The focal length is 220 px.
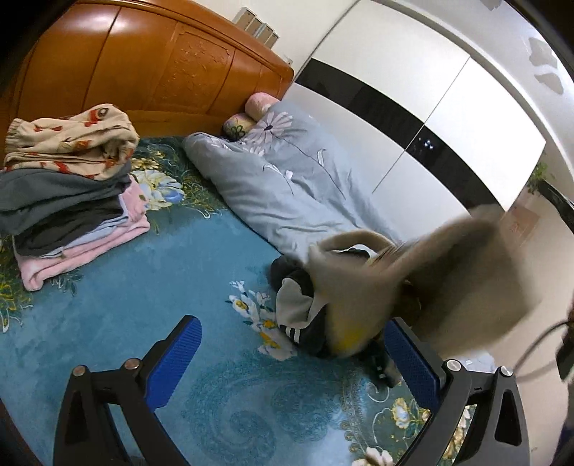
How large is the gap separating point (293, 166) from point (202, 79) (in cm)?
59.4

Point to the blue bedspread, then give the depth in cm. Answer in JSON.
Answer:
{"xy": [144, 305], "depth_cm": 30.1}

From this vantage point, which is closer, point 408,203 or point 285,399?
point 285,399

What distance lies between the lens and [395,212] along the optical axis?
158.3 cm

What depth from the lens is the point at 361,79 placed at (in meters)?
1.259

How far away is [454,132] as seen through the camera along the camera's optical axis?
45.14 inches

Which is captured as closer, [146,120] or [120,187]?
[120,187]

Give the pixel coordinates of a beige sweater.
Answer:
[423,287]

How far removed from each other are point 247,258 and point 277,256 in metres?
0.098

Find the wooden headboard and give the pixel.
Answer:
(144, 72)

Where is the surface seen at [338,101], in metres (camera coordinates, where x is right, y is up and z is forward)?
(0.383, 1.179, 1.404)

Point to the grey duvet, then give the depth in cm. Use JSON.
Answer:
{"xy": [287, 186], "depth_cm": 65.4}

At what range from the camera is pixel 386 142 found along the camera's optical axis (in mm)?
1409

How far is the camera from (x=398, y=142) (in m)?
1.375

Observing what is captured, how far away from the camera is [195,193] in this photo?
60.5 cm

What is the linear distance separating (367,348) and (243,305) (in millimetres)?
287

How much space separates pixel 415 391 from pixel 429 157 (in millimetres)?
1801

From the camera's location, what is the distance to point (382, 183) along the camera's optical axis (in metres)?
1.538

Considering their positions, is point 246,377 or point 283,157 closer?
point 246,377

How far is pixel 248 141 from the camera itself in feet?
3.092

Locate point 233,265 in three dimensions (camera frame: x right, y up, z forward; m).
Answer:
(-0.126, -0.029, 0.488)
